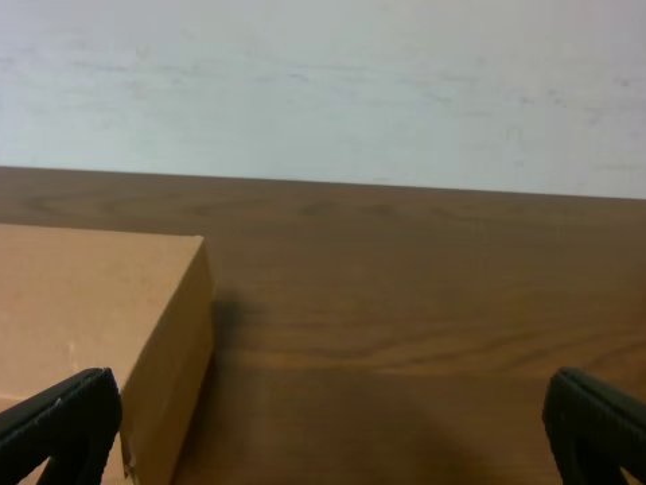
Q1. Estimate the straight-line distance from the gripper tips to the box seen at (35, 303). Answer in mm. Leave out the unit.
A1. 180

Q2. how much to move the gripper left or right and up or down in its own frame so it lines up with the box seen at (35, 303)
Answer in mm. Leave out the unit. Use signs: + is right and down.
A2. [-140, 43]

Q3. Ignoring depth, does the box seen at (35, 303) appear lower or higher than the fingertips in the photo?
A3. higher

